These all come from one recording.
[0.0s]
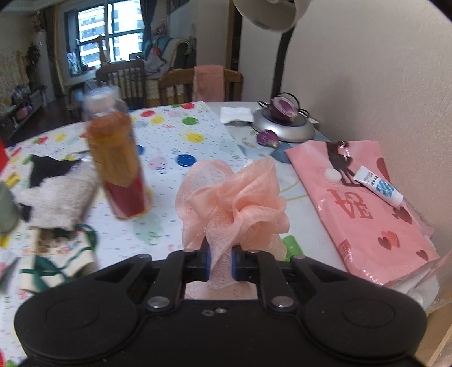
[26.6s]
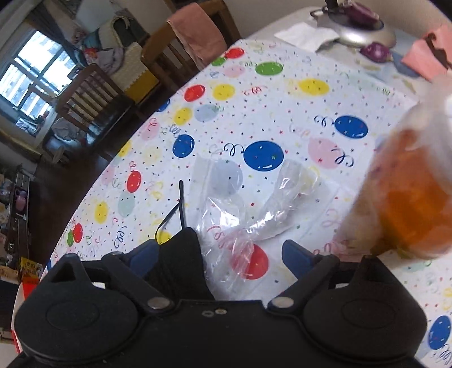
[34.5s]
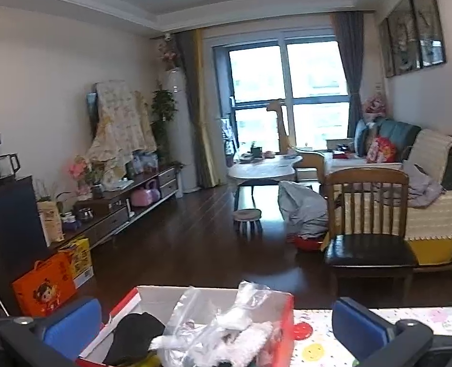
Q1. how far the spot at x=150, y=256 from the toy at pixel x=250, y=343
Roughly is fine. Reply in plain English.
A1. Roughly 102 inches.

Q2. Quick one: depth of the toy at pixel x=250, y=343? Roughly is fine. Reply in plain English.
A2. Depth: 15 inches.

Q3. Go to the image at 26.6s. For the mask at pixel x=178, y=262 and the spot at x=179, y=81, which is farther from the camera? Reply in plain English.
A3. That's the spot at x=179, y=81.

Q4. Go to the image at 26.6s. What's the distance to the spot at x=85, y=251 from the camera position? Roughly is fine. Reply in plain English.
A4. The depth is 12 inches.

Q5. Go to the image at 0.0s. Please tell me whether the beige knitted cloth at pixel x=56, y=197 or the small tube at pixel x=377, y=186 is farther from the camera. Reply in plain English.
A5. The farther one is the small tube.

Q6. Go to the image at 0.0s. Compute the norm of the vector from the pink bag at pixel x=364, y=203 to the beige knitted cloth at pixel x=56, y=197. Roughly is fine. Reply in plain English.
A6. roughly 20 inches

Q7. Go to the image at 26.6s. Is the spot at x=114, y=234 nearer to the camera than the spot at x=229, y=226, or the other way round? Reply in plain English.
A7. Should be the spot at x=229, y=226.

